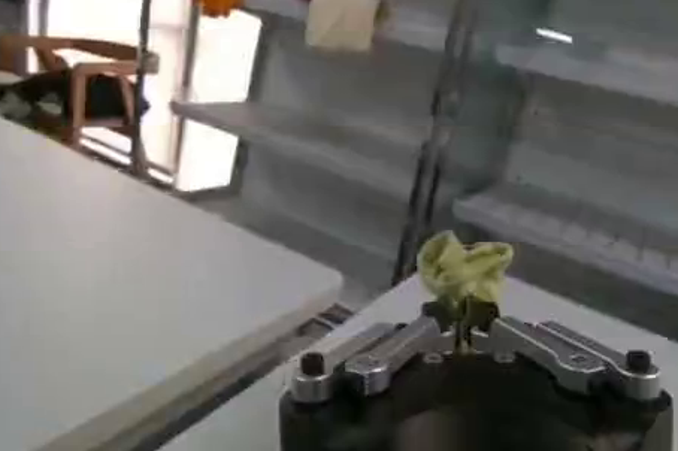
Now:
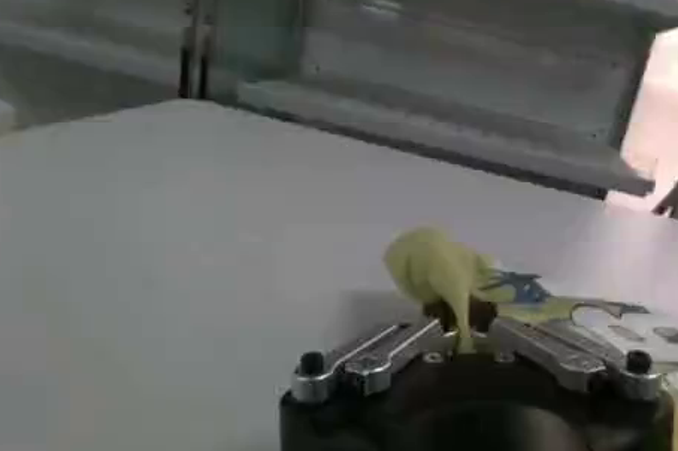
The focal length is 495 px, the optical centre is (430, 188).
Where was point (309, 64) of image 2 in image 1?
[512, 173]
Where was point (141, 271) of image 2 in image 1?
out of view
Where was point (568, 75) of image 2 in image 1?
out of view
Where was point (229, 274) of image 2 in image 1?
out of view
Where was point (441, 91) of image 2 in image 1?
[642, 210]
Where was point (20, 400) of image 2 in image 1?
out of view
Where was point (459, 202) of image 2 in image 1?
out of view
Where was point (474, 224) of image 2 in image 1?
out of view
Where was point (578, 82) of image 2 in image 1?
out of view
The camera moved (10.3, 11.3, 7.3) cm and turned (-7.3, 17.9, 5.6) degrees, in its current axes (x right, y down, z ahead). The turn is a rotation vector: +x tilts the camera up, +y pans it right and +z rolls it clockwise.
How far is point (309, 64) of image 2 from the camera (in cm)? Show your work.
Match in image 1: (512, 173)
Lens distortion: small
With the camera's turn undone = (512, 173) rotated by (7.3, -17.9, -5.6) degrees = (351, 109)
Parallax in y = 109 − 64 = 45 px
Pixels from centre = 109 − 188 = -79 px
Depth = (focal length × move down − pixels from centre × move ahead) ÷ parallax = (495 × 11.3 − (-79) × 7.3) ÷ 45 = (5593.5 − (-576.7)) ÷ 45 = 6170.2 ÷ 45 = 137.1 cm
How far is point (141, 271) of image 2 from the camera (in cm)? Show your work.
Match in image 1: out of view, so can't triangulate
Estimated depth ≈ 24.1 cm
